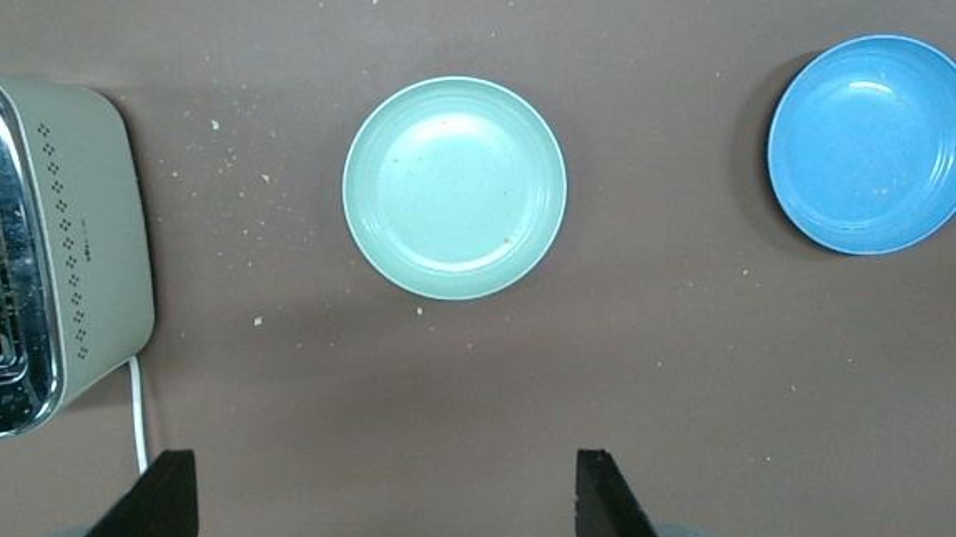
1. Is the horizontal gap from the toaster to the right edge bigger than half the image width?
Yes.
2. To centre the toaster in the shot, which way should the camera pan, left or right?
Left.
